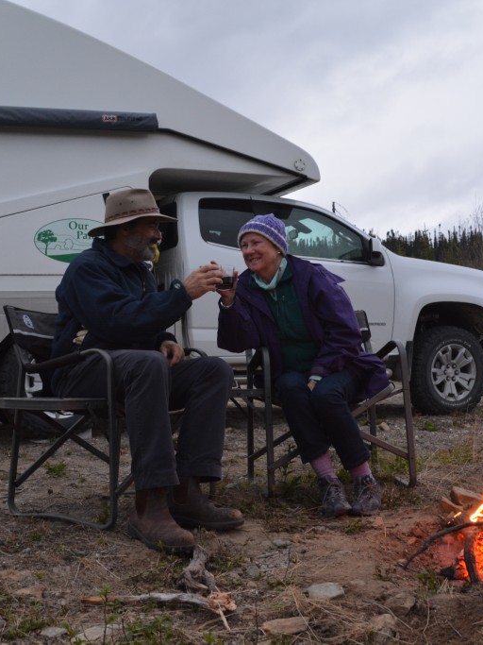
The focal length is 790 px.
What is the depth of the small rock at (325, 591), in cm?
245.3
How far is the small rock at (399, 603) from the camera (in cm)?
227.5
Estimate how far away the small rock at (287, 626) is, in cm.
220.3
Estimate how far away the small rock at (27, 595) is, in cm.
243.8
